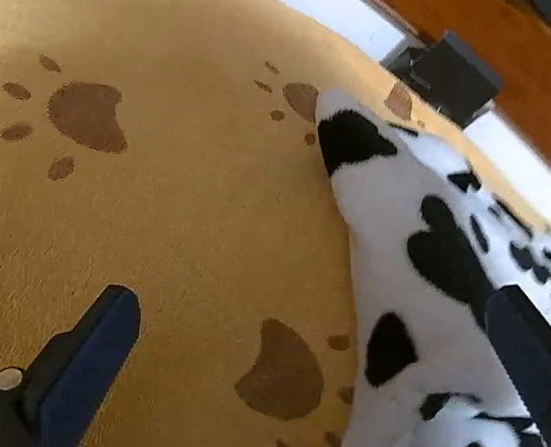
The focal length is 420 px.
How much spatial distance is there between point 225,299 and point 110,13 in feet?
0.571

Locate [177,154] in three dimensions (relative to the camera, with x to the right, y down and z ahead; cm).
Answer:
(-4.5, -3.0, 18.4)

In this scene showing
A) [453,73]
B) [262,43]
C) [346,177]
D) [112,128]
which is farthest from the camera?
[453,73]

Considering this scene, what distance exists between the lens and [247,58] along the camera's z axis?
262 millimetres

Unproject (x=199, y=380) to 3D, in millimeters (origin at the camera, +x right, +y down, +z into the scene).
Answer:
(-26, 54, 134)

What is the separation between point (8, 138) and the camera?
0.443ft

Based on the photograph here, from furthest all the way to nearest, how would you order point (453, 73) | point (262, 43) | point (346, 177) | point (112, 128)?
point (453, 73), point (262, 43), point (346, 177), point (112, 128)

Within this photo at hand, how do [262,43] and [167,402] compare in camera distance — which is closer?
[167,402]

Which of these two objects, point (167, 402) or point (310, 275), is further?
point (310, 275)

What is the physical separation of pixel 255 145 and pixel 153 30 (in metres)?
0.096

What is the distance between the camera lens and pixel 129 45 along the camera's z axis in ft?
0.663

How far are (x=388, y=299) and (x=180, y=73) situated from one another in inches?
6.25

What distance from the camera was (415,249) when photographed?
16.9 centimetres

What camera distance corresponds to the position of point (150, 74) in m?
0.200

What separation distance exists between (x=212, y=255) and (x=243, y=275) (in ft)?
0.049

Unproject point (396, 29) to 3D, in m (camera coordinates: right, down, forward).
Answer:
(0.119, -0.190, 0.366)

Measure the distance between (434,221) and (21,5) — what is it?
0.236 m

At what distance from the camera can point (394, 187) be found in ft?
0.629

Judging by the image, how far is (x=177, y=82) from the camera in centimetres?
20.9

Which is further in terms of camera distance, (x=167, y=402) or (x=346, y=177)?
(x=346, y=177)

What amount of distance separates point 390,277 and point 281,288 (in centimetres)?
4.6

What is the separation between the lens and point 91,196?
0.482ft

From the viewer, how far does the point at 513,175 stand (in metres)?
0.466
